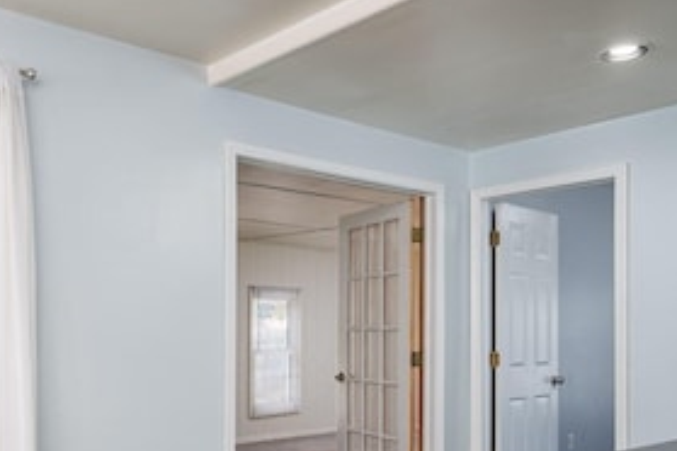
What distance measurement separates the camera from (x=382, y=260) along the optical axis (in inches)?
200

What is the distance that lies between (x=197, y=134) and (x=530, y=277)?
9.14ft

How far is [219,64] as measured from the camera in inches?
134

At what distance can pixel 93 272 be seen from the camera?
2924mm

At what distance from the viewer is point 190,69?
3.39m

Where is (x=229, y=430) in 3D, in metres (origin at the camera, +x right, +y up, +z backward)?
(-0.54, -1.01, -3.40)

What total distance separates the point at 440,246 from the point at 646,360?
4.28ft

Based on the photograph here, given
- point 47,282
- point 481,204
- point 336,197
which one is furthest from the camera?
point 336,197

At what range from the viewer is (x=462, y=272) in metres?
4.91

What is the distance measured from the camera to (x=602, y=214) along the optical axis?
641 centimetres

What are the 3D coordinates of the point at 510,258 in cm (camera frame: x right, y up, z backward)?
(109, -24, -507)

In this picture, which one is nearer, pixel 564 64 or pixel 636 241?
pixel 564 64

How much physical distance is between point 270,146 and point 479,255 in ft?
5.92

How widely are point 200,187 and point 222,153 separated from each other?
22 cm

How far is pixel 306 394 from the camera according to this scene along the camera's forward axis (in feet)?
29.4

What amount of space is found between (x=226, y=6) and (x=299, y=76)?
667 millimetres

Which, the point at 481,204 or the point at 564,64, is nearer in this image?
the point at 564,64

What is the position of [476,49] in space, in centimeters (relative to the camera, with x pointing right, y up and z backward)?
(53, 71, -321)

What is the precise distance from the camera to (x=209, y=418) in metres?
3.31

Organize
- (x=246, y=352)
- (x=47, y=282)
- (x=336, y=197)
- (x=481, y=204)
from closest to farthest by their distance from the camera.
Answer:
1. (x=47, y=282)
2. (x=481, y=204)
3. (x=336, y=197)
4. (x=246, y=352)

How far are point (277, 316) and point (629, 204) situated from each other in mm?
5194

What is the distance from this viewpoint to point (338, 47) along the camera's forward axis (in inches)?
122

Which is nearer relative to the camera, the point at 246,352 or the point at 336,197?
the point at 336,197
